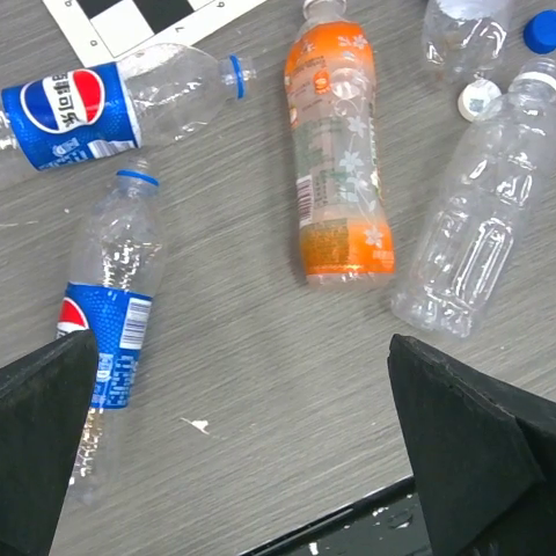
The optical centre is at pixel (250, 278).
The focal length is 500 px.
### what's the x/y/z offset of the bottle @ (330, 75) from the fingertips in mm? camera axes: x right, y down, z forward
(56, -152, 178)

